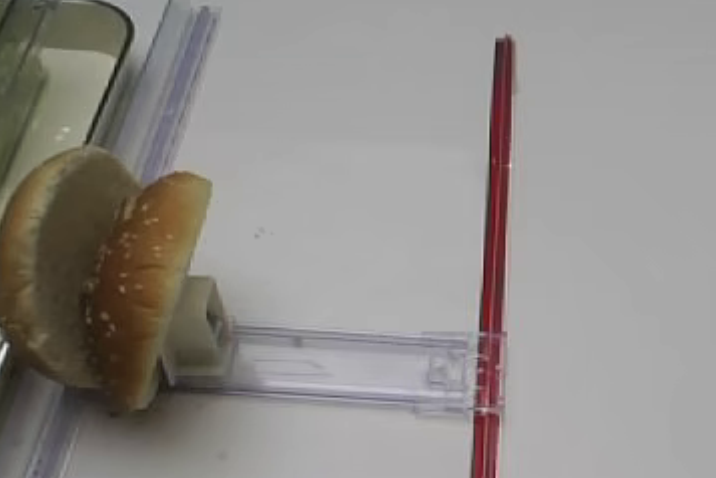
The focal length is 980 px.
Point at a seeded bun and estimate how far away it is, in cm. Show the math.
Position in the image: (137, 284)
Endpoints: (105, 392), (166, 175)
Size in the image = √((166 - 105)² + (392 - 175)²) = 225 px
Actual size ≈ 8.0 cm
Distance from the camera = focal length × actual size / size in the image = 980 × 8.0 / 225 = 34.8 cm
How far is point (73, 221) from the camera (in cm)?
34.5
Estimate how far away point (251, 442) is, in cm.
38.5
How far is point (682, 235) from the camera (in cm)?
46.6
